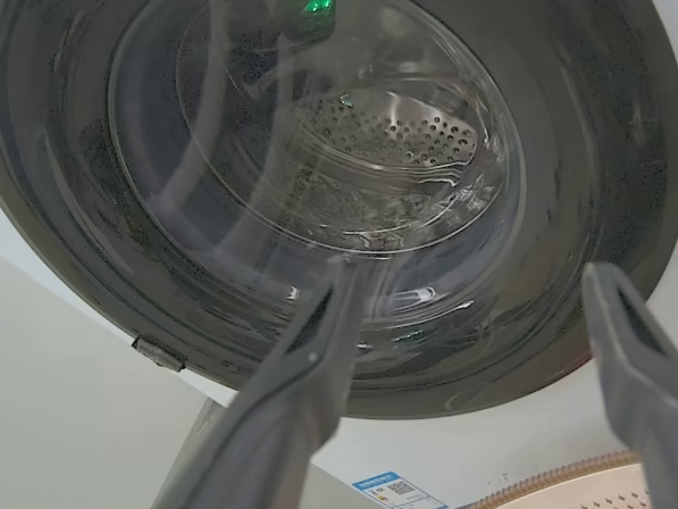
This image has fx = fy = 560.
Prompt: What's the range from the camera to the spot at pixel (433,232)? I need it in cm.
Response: 48.8 centimetres

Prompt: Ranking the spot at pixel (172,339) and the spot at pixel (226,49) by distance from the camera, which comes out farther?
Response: the spot at pixel (172,339)

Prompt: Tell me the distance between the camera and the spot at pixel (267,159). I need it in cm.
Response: 48.8 centimetres

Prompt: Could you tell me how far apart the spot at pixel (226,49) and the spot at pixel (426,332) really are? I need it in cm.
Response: 26.9 centimetres

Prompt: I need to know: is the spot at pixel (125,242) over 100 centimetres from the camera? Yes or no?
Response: no

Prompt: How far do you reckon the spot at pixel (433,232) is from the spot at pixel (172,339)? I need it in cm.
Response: 25.2 centimetres

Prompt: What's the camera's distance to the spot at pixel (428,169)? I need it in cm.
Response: 45.7 centimetres

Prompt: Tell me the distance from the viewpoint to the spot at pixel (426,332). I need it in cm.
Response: 48.6 centimetres

